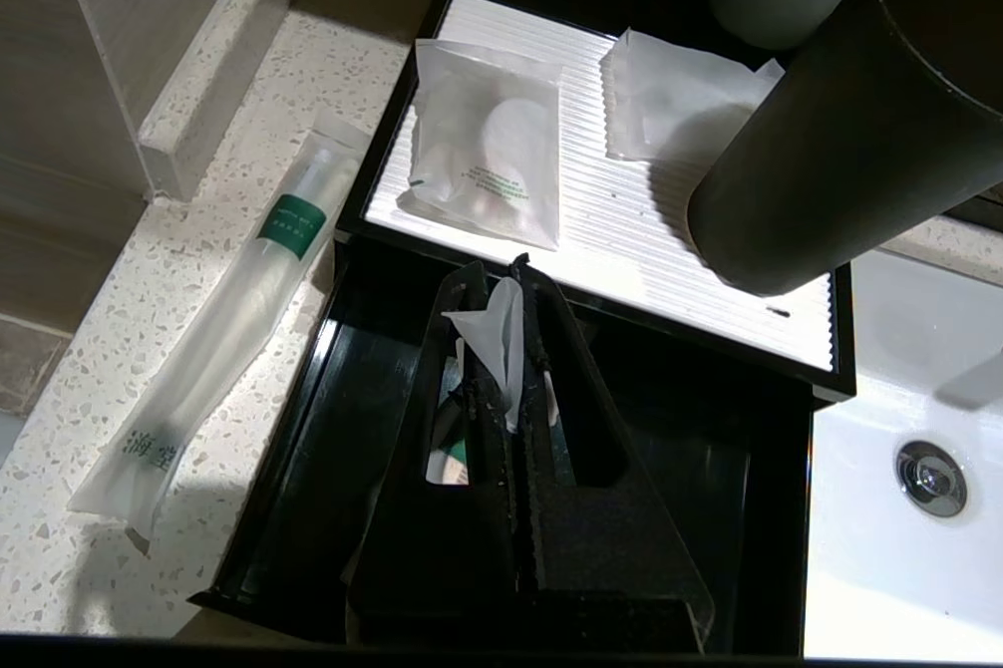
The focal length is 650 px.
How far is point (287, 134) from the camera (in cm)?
34.7
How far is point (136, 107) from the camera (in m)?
0.268
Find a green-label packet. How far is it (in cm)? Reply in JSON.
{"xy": [227, 334], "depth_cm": 27.3}
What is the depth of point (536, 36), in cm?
31.4
